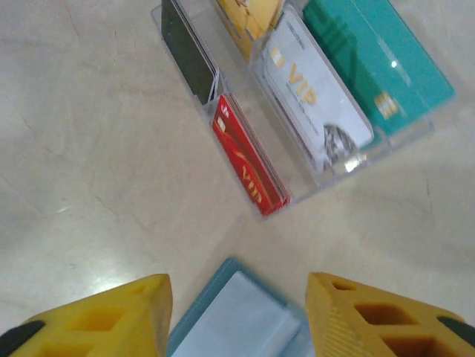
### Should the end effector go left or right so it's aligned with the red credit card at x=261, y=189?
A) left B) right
B

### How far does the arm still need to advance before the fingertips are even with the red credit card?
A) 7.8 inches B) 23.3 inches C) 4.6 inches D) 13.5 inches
C

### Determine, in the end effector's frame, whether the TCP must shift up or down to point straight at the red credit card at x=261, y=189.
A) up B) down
B

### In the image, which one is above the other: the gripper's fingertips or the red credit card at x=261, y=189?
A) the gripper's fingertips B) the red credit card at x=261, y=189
B

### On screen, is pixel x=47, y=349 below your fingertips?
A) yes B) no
A

